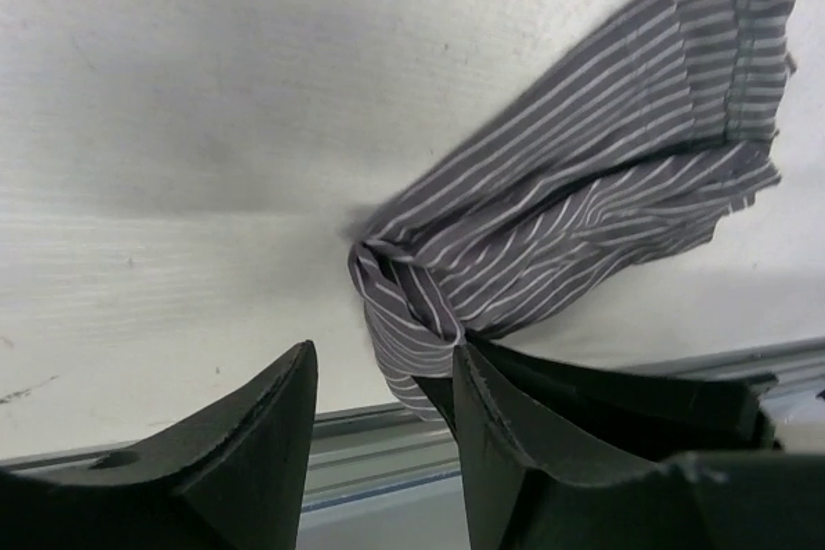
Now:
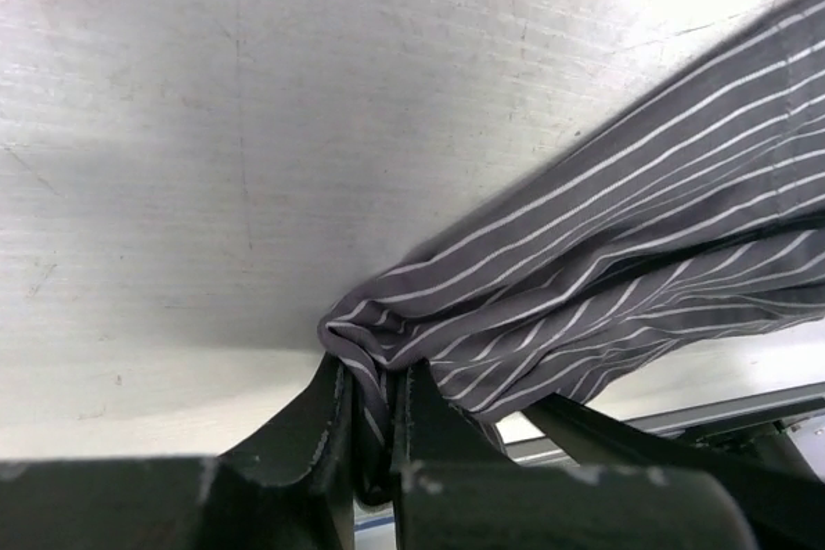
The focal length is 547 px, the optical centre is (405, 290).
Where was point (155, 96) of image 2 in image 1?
[162, 1]
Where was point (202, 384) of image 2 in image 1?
[194, 276]
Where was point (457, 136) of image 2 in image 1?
[361, 43]
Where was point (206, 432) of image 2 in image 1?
[198, 338]
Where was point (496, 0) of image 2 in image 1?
out of view
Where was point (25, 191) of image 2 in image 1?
[78, 71]
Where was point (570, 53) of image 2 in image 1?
out of view
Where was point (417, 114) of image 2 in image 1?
[330, 24]
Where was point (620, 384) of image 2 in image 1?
[558, 326]
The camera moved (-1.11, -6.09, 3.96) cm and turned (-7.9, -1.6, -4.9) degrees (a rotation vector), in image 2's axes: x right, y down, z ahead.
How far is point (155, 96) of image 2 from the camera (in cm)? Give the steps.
Match in image 1: (162, 1)
Lens distortion: small
Corrected for the turn = (162, 1) rotated by (7.9, 1.6, 4.9) degrees = (190, -121)
Shift in y = -121 - 96 = -217 px
Pixels from centre = -121 - 290 = -411 px
Depth = (focal length × move down - pixels from centre × move ahead) / shift = (547 × (-6.09) - (-411) × 3.96) / (-217) = (-3331.23 - (-1627.56)) / (-217) = -1703.67 / (-217) = 7.9 cm
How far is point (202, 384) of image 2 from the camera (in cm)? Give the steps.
Match in image 1: (194, 276)
Lens distortion: small
Corrected for the turn = (194, 276) rotated by (7.9, 1.6, 4.9) degrees = (213, 183)
Shift in y = 183 - 384 = -201 px
Pixels from centre = 183 - 290 = -107 px
Depth = (focal length × move down - pixels from centre × move ahead) / shift = (547 × (-6.09) - (-107) × 3.96) / (-201) = (-3331.23 - (-423.72)) / (-201) = -2907.51 / (-201) = 14.5 cm
